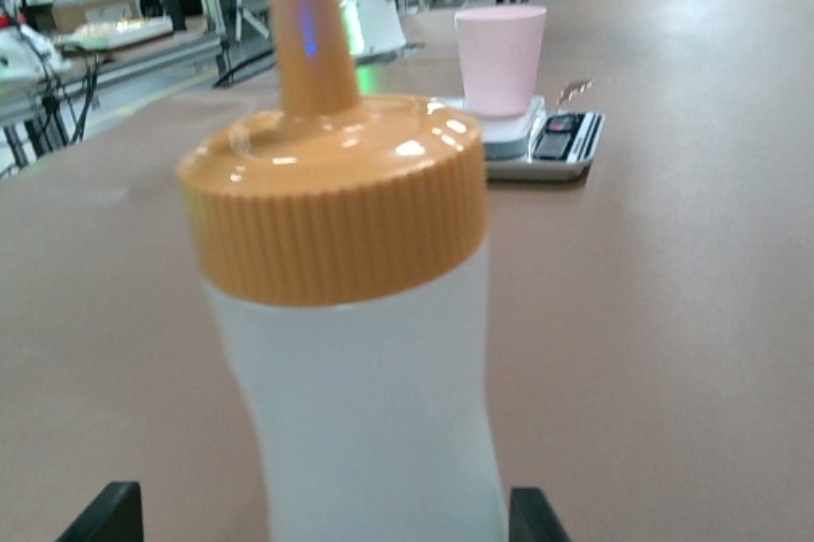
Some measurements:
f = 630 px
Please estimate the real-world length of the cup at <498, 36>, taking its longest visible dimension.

approx. 10 cm

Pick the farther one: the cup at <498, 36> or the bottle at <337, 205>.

the cup

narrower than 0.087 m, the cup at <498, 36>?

yes

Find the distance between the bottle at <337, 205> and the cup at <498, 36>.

approx. 47 cm

